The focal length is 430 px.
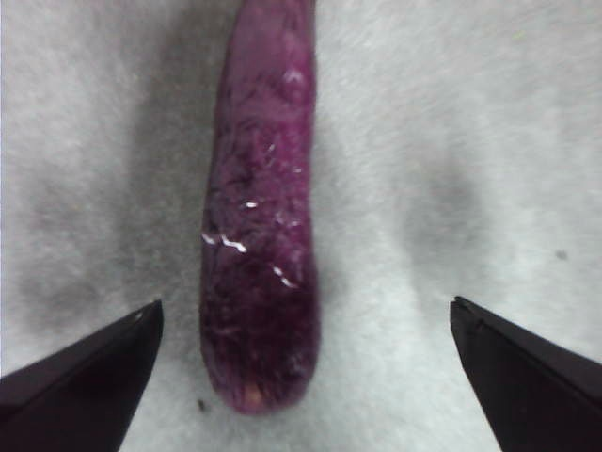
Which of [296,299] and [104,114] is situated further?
[104,114]

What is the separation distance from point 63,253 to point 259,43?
104 mm

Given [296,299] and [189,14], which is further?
[189,14]

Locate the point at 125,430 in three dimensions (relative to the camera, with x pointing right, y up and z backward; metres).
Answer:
(-0.046, -0.052, -0.109)

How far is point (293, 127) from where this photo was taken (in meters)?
0.136

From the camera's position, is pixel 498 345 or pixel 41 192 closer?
pixel 498 345

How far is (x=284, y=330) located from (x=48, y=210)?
10.2cm

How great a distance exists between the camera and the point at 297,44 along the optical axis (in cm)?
14.1

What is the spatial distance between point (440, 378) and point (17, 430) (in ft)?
0.455

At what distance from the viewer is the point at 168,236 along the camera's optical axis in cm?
16.1

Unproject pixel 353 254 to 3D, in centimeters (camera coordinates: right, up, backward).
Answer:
(1.7, -1.1, -16.5)

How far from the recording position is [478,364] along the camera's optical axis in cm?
11.6

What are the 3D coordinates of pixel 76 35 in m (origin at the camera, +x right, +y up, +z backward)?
(-0.088, 0.073, -0.163)

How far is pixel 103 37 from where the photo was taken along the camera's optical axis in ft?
0.538

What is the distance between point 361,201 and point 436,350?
64 millimetres

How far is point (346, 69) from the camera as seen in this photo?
0.554 feet

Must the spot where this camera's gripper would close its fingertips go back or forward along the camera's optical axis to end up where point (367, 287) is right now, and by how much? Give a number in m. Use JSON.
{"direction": "forward", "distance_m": 0.032}

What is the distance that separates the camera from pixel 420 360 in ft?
0.542

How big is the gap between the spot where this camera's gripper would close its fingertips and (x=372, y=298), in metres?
0.041

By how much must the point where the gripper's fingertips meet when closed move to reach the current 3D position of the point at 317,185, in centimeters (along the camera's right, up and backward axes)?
(0.4, 4.3, -3.3)

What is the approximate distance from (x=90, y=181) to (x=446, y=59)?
14.6cm

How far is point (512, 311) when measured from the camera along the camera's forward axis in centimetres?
16.8

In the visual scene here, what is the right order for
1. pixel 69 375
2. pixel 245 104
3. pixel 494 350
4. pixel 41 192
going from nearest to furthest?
pixel 69 375
pixel 494 350
pixel 245 104
pixel 41 192

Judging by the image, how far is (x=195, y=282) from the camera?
161mm

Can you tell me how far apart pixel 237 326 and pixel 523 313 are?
0.114 meters

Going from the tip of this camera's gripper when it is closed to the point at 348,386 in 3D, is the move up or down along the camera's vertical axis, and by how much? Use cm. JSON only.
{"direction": "down", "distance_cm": 3.4}

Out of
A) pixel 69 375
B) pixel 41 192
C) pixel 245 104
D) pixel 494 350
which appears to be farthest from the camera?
pixel 41 192
